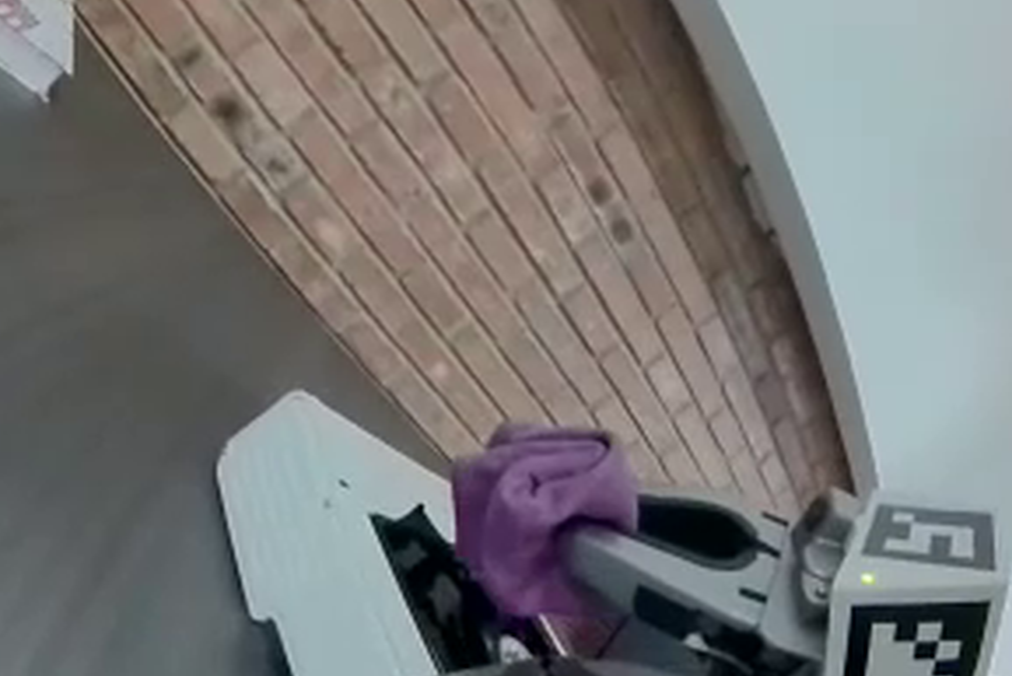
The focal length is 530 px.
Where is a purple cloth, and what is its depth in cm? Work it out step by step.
Position in the image: (537, 481)
Opposite edges: (456, 520), (635, 520)
Size in the image = 635 - 456 = 179 px
True size ≈ 8.6 cm
Depth = focal length × true size / size in the image = 530 × 8.6 / 179 = 25.5 cm
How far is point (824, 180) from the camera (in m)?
0.70
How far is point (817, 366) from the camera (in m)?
1.02
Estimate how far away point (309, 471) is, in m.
0.28
